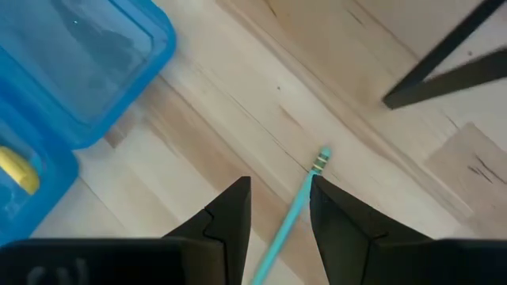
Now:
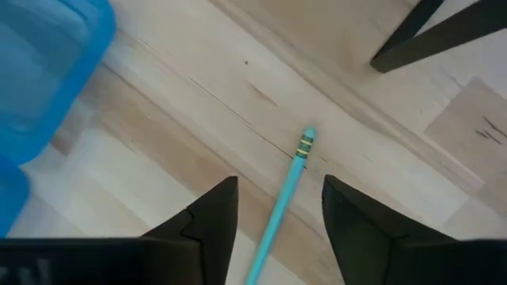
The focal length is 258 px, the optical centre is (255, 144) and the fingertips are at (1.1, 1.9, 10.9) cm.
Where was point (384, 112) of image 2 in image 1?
[390, 141]
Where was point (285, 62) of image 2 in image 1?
[311, 91]
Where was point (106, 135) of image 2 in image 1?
[151, 134]
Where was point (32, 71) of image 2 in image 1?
[100, 75]
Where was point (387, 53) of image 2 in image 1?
[397, 93]
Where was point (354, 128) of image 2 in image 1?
[364, 152]
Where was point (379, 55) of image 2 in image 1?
[390, 95]
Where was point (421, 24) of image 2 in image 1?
[426, 73]
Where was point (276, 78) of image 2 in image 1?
[302, 104]
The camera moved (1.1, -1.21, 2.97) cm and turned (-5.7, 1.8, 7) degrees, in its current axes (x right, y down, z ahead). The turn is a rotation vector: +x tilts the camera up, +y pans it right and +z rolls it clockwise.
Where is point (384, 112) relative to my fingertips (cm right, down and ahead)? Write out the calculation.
Same point in image 1: (390, 141)
Lens distortion: small
With the camera's turn undone = (390, 141) rotated by (5.7, -1.8, -7) degrees = (378, 100)
Parallax in y = 100 - 112 = -12 px
Pixels from centre = 100 - 144 = -44 px
Depth = (focal length * move down - pixels from centre * move ahead) / parallax = (258 * (-1.21) - (-44) * 2.97) / (-12) = (-312.18 - (-130.68)) / (-12) = -181.5 / (-12) = 15.1 cm
Right of the camera = (x - centre x) * depth / focal length = (384 - 255) * 15.1 / 258 = 7.5 cm
Down from the camera = (y - centre y) * depth / focal length = (112 - 144) * 15.1 / 258 = -1.9 cm
From the fingertips = (right, down, depth) - fingertips = (7.5, -1.9, 15.1) - (1.1, 1.9, 10.9) = (6.4, -3.8, 4.2) cm
Is that point where the fingertips would close? no
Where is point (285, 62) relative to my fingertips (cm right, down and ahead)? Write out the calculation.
Same point in image 1: (311, 91)
Lens distortion: small
With the camera's turn undone = (311, 91) rotated by (5.7, -1.8, -7) degrees = (295, 58)
Parallax in x = 295 - 285 = 10 px
Pixels from centre = 295 - 255 = 40 px
Depth = (focal length * move right - pixels from centre * move ahead) / parallax = (258 * 1.1 - 40 * 2.97) / 10 = (283.8 - 118.8) / 10 = 165 / 10 = 16.5 cm
Right of the camera = (x - centre x) * depth / focal length = (285 - 255) * 16.5 / 258 = 1.9 cm
Down from the camera = (y - centre y) * depth / focal length = (62 - 144) * 16.5 / 258 = -5.2 cm
From the fingertips = (right, down, depth) - fingertips = (1.9, -5.2, 16.5) - (1.1, 1.9, 10.9) = (0.8, -7.1, 5.6) cm
Is that point where the fingertips would close? no
